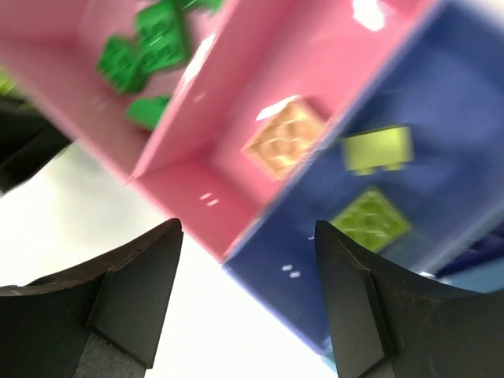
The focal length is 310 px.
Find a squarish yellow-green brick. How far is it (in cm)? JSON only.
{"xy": [369, 216], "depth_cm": 19.7}
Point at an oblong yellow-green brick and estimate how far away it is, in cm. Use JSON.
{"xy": [378, 150], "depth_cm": 18.4}
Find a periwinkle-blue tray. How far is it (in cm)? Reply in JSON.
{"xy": [472, 70], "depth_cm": 17.1}
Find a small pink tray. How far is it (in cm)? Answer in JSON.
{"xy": [197, 193], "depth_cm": 21.4}
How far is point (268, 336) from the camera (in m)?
0.27
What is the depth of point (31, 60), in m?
0.22
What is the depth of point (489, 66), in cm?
15.4
